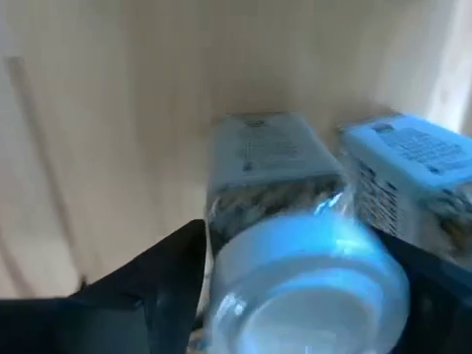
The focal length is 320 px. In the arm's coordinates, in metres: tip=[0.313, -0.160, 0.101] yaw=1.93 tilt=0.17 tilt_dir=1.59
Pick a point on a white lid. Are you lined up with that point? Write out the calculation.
White lid: pixel (311, 283)
Where the gripper would land: (278, 231)
Gap right in the picture: about -0.005 m (as if seen from straight overhead; perspective puts the point's pixel right of the landing spot)
Gap up in the picture: about 0.015 m (as if seen from straight overhead; perspective puts the point's pixel below the landing spot)
Picture right, in the arm's axes = (cos(yaw), sin(yaw)) = (cos(1.93), sin(1.93)) = (-0.352, 0.936)
Picture up, in the arm's axes = (-sin(yaw), cos(yaw)) = (-0.936, -0.352)
Move = gap right * picture right + gap up * picture up = -0.005 * (-0.352, 0.936) + 0.015 * (-0.936, -0.352) = (-0.012, -0.010) m
Target = tip + move = (0.313, -0.160) + (-0.012, -0.010) = (0.301, -0.170) m
Length of the move = sqrt((-0.012)^2 + (-0.010)^2) = 0.016 m
Lined up (within 0.02 m)? 0.016 < 0.02, so yes
